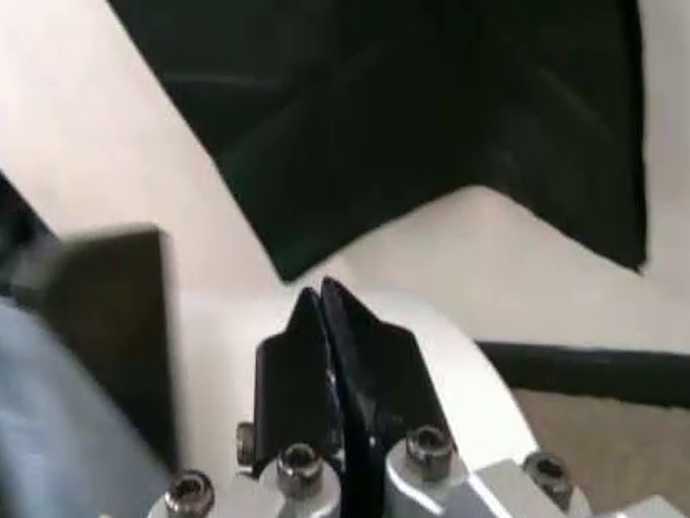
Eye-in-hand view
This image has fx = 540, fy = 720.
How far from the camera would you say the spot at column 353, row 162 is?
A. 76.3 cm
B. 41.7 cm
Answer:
B
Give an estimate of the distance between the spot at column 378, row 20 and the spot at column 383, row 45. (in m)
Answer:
0.014 m
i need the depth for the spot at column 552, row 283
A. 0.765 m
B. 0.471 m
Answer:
B
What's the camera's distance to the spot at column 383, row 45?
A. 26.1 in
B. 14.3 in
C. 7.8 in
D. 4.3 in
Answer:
B
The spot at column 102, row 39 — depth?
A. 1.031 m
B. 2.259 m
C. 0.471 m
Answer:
C
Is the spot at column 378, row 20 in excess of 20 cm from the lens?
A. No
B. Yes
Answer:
B
